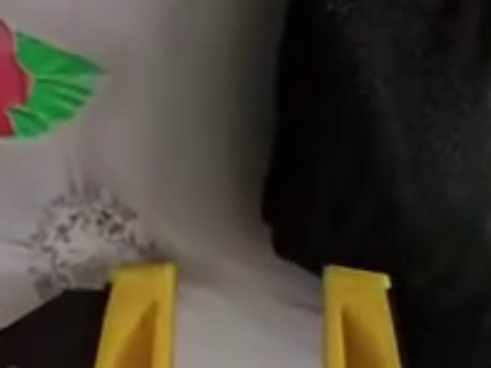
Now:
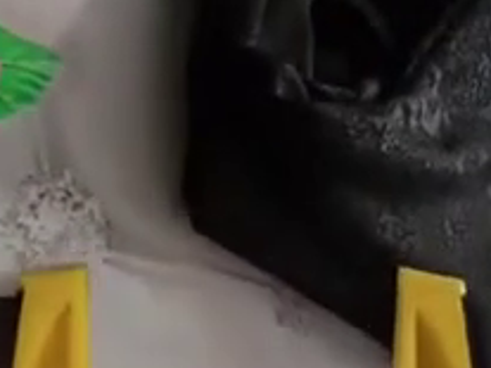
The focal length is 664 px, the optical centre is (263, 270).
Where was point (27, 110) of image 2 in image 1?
[63, 126]
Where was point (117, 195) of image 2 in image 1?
[166, 216]
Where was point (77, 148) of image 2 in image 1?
[119, 166]
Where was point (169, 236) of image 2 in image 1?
[227, 261]
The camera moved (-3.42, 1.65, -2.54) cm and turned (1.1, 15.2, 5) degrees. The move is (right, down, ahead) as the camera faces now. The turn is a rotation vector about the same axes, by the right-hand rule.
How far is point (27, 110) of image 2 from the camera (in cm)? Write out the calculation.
Match in image 1: (63, 126)
Lens distortion: too large to triangulate
Estimated depth: about 17.9 cm
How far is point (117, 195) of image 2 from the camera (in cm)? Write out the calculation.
Match in image 1: (166, 216)
Lens distortion: small
With the camera's turn undone = (166, 216) rotated by (-1.1, -15.2, -5) degrees = (-30, 243)
Parallax in x = -30 - 117 = -147 px
Pixels from centre = -30 - 263 = -293 px
Depth = (focal length * move right - pixels from centre * move ahead) / parallax = (664 * (-3.42) - (-293) * (-2.54)) / (-147) = (-2270.88 - 744.22) / (-147) = -3015.1 / (-147) = 20.5 cm
